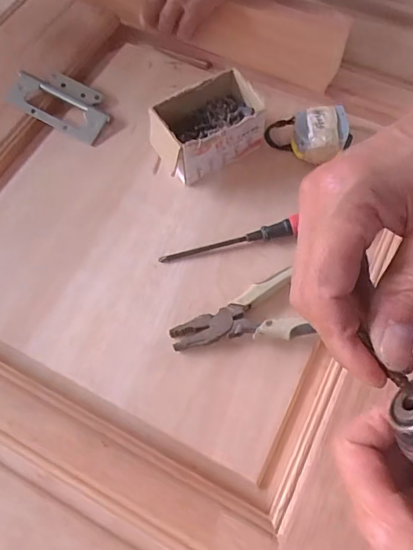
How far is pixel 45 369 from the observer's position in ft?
1.451

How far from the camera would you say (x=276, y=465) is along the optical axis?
1.340 feet

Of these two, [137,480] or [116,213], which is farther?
[116,213]

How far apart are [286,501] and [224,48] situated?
51.2cm

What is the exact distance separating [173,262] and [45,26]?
1.311 ft

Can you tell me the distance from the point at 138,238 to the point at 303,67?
297mm

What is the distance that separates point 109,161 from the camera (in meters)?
0.535

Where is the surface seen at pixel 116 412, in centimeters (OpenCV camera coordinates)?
(-8.3, 12.7, 42.2)

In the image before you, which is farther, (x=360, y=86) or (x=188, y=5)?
(x=360, y=86)

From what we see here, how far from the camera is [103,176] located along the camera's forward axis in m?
0.527

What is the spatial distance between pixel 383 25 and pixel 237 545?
662mm

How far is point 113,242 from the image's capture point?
0.494 meters

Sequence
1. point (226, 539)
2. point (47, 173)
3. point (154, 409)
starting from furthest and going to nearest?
point (47, 173) > point (154, 409) > point (226, 539)

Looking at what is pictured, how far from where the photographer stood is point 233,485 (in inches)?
15.80

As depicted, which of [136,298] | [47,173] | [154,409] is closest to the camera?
[154,409]

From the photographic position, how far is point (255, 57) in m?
0.559

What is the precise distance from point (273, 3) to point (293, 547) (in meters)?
0.542

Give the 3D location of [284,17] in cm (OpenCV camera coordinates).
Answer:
(8.7, -28.8, 49.8)

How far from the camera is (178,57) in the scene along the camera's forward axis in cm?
60.5

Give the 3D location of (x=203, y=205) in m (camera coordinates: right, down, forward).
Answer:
(-0.004, -0.079, 0.507)

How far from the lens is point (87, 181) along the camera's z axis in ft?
1.725

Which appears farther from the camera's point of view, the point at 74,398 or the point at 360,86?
the point at 360,86

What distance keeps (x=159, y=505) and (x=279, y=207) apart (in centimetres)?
32.2
